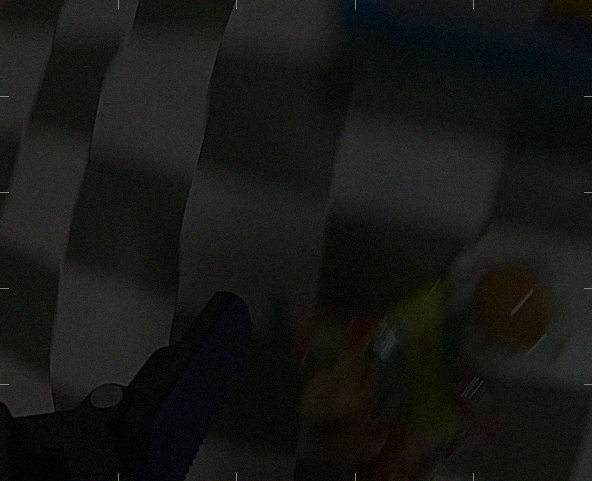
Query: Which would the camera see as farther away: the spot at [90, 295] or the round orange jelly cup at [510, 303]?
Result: spot at [90, 295]
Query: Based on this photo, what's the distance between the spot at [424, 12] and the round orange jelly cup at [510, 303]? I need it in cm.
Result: 14.2
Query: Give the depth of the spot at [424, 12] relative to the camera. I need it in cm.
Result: 11.6
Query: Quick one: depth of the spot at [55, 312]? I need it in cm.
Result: 27.0
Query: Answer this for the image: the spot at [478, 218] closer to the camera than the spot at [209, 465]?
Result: Yes.
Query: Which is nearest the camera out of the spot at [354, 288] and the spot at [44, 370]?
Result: spot at [354, 288]
